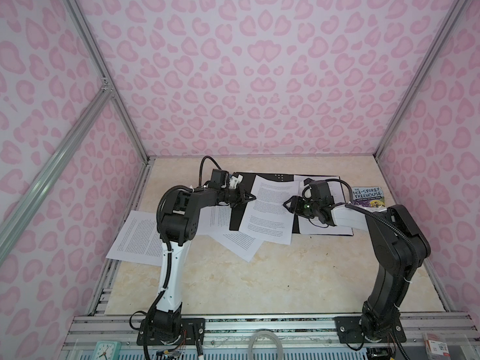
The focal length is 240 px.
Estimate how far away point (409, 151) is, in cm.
104.8
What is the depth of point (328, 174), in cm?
116.0
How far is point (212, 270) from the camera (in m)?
0.874
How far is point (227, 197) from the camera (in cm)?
96.4
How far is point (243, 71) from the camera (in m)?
0.947
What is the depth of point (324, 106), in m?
1.066
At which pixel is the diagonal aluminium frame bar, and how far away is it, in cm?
(105, 92), 90.9 cm
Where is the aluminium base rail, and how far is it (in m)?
(319, 334), 0.748 m
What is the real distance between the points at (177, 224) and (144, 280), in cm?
38.3
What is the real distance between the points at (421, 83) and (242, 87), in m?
0.696
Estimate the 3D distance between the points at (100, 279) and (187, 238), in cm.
51.9
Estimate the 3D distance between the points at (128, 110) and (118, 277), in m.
0.675
